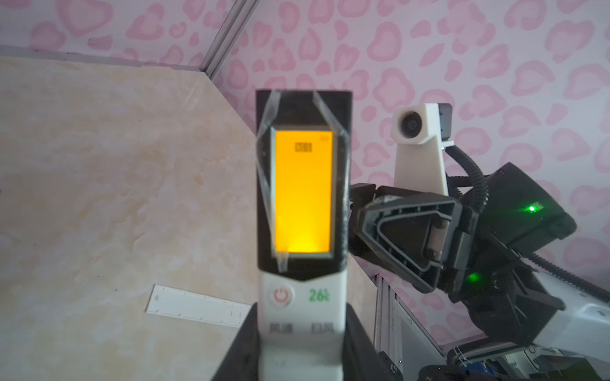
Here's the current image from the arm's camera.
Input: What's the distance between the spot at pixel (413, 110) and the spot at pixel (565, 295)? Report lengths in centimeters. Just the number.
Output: 23.4
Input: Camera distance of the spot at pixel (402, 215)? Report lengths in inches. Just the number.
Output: 6.3
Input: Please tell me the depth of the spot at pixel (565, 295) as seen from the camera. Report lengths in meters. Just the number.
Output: 0.238
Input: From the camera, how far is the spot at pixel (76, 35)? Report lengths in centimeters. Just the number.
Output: 35.1
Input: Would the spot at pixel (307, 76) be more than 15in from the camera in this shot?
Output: yes
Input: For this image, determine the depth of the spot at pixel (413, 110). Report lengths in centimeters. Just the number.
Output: 20.1
